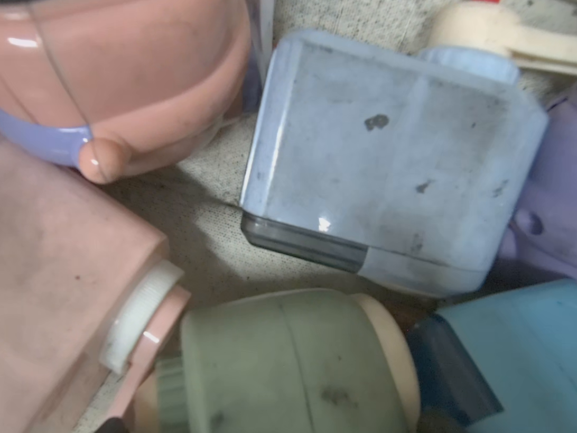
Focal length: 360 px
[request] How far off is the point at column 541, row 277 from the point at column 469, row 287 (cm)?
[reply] 2.7 cm
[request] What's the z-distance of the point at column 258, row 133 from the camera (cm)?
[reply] 10.6 cm
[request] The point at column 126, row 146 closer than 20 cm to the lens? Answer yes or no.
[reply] yes
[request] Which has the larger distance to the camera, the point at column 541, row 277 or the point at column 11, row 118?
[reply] the point at column 541, row 277
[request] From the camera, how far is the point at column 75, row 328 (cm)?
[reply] 7.5 cm
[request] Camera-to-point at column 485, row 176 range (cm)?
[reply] 11.2 cm
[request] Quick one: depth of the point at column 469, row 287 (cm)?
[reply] 11.7 cm
